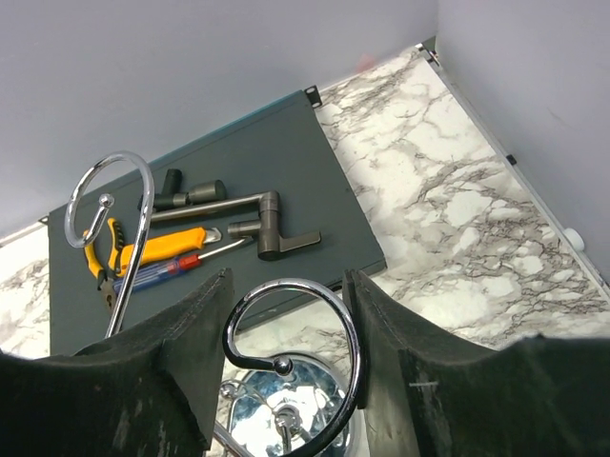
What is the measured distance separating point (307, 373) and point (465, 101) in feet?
1.40

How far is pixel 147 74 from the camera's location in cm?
48.6

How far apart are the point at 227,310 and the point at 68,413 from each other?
0.260 ft

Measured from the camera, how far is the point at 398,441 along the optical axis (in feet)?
0.24

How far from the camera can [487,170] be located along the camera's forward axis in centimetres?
47.0

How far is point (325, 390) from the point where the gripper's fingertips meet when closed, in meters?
0.31

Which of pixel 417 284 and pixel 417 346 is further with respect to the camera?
pixel 417 284

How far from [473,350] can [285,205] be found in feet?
1.35

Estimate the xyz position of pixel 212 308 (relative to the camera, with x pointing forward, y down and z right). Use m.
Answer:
(0.107, 0.022, -0.028)

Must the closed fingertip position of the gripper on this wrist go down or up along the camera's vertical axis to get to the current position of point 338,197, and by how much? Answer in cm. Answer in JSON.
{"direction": "up", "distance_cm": 6.1}

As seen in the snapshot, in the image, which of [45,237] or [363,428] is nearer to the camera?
[363,428]

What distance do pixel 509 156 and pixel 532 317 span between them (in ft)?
0.67

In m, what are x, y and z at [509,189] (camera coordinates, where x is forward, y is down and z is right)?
(0.454, -0.051, 0.247)

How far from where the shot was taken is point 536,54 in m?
0.39

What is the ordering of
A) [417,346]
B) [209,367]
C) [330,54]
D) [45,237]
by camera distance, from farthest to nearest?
[45,237] > [330,54] > [209,367] > [417,346]

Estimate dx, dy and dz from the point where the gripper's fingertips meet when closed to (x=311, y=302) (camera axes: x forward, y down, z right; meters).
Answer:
(0.314, 0.068, 0.010)

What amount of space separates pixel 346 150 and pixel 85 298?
41.3 cm

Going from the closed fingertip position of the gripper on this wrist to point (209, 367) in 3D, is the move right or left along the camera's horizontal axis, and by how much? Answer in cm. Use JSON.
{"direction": "left", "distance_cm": 2.2}

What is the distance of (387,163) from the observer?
1.679 ft

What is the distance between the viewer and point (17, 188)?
0.57 meters

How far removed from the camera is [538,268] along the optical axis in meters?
0.41

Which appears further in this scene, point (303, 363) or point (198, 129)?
point (198, 129)

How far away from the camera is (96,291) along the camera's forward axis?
0.50 meters

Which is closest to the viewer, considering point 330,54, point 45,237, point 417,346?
point 417,346

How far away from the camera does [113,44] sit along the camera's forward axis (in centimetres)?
43.9

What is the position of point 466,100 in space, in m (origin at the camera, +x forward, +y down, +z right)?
(0.530, -0.187, 0.227)

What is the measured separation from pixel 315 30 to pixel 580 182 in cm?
37.8
